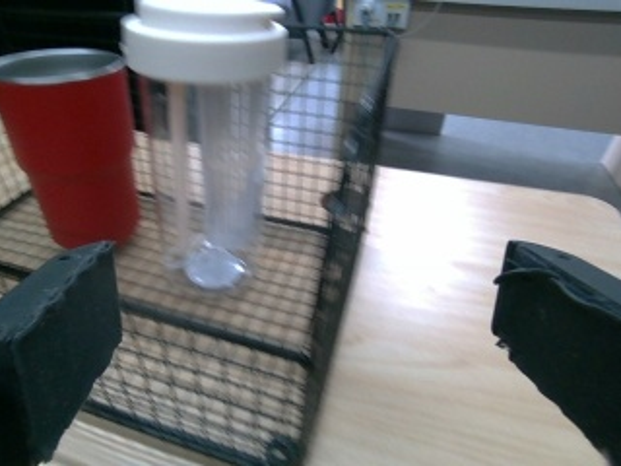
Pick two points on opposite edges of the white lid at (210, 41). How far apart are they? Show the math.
Physical size ≈ 8.1 cm
Opposite edges: (123, 41), (284, 41)
Size in the image = 284 - 123 = 161 px
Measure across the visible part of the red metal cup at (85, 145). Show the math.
Physical size ≈ 7.5 cm
Opposite edges: (16, 156), (133, 138)
Size in the image = sqrt((133 - 16)^2 + (156 - 138)^2) = 118 px
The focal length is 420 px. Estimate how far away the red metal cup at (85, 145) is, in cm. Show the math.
Distance = focal length * physical size / size in the image = 420 * 7.5 / 118 = 26.7 cm
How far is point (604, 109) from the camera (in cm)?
135.8
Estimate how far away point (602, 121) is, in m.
1.378
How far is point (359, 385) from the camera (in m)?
0.250
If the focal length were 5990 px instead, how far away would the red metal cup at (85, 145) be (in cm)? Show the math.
Distance = focal length * physical size / size in the image = 5990 * 7.5 / 118 = 380.7 cm
